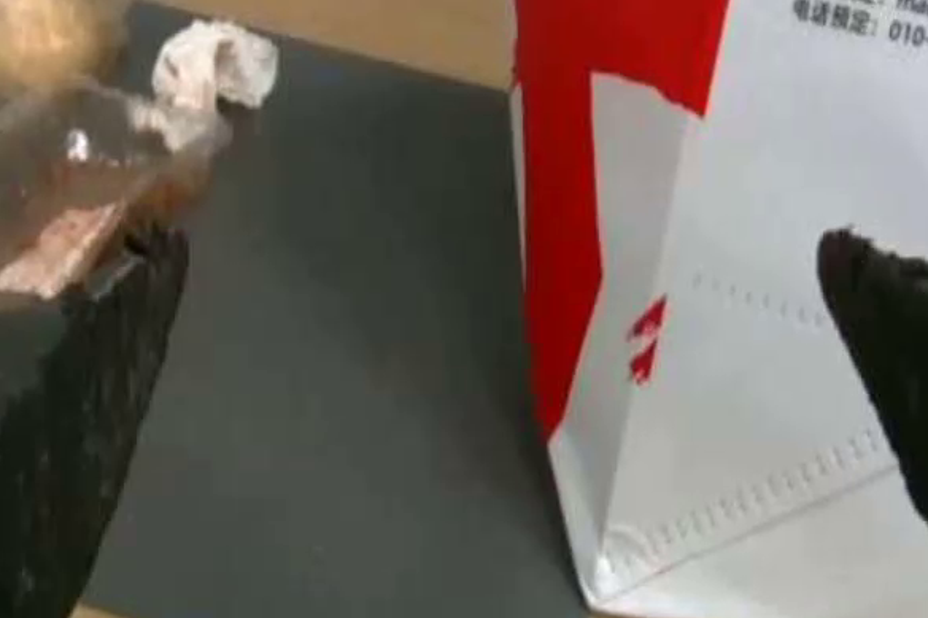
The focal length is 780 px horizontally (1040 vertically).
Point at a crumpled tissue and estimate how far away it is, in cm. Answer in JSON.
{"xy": [215, 64], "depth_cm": 48.3}
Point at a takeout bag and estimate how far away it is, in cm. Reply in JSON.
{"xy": [854, 159], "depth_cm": 20.9}
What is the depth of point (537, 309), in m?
0.29
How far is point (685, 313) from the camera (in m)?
0.23
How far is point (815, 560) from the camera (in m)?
0.24
